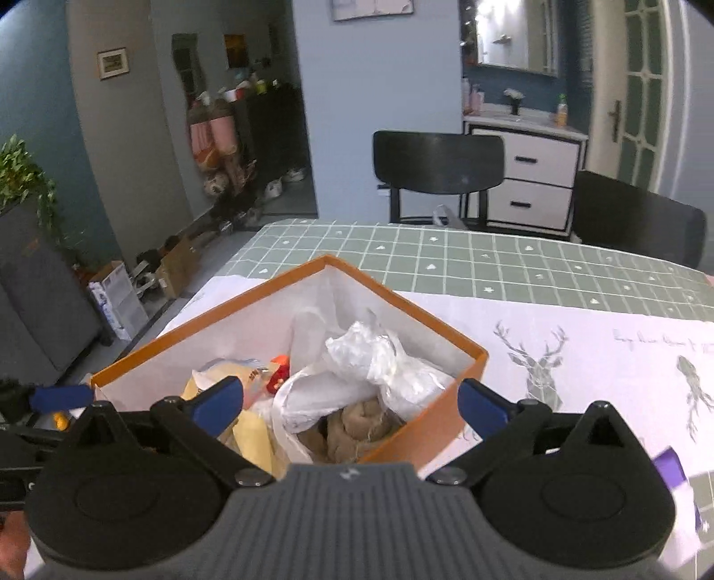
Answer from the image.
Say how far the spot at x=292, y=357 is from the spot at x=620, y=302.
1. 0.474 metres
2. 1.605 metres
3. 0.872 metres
1.
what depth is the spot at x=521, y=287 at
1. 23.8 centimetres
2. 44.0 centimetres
2.
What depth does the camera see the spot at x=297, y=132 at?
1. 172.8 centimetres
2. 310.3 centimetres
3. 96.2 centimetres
2.
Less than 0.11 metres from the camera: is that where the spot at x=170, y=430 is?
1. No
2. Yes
2.
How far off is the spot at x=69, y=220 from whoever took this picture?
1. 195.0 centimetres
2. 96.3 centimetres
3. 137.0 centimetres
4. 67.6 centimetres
3.
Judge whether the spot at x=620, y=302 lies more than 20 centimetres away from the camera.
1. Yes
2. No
1.
